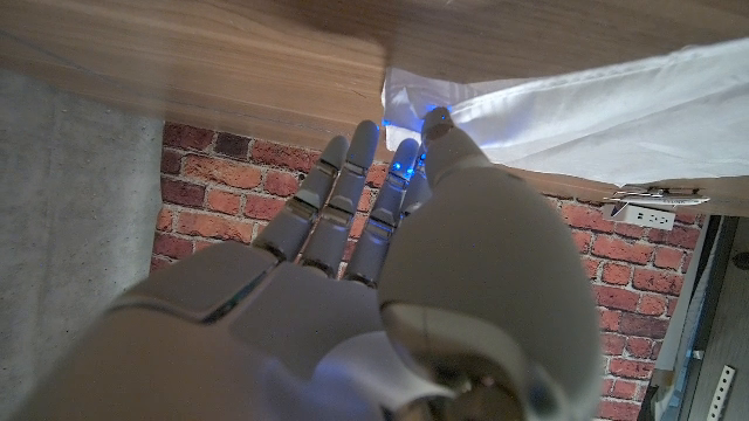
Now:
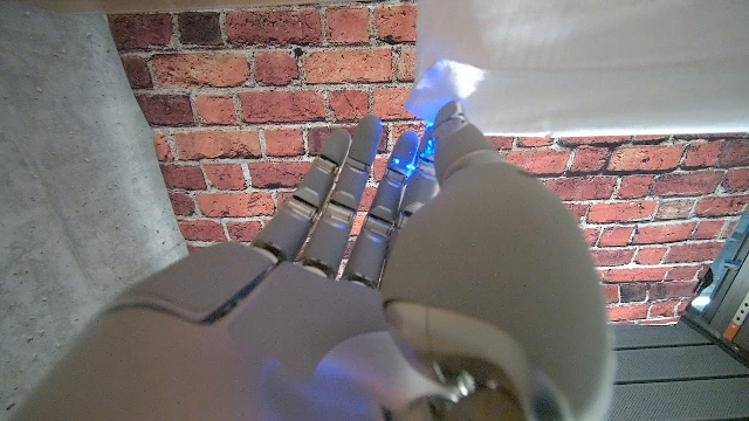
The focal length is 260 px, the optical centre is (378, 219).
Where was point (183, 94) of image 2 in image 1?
[201, 185]
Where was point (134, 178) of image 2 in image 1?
[126, 237]
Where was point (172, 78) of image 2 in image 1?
[197, 172]
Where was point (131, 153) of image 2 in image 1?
[134, 216]
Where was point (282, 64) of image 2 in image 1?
[287, 182]
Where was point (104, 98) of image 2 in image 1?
[133, 172]
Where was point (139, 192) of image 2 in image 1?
[125, 250]
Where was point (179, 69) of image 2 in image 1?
[205, 167]
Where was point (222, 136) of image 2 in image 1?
[222, 221]
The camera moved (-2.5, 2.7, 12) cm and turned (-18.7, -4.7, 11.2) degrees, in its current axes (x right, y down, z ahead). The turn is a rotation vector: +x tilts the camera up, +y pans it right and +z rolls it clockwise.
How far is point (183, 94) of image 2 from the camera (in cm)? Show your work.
Match in image 1: (201, 185)
Lens distortion: small, but non-square pixels can throw off triangulation
Estimated depth ≈ 56.0 cm
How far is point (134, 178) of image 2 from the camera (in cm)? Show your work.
Match in image 1: (126, 237)
Lens distortion: small
Corrected for the turn = (126, 237) rotated by (18.7, 4.7, -11.2) degrees = (164, 197)
Parallax in x = 164 − 134 = 30 px
Pixels from centre = 164 − 378 = -214 px
Depth = (focal length × move right − pixels from centre × move ahead) ÷ parallax = (260 × (-2.5) − (-214) × 12) ÷ 30 = (-650 − (-2568)) ÷ 30 = 1918 ÷ 30 = 63.9 cm
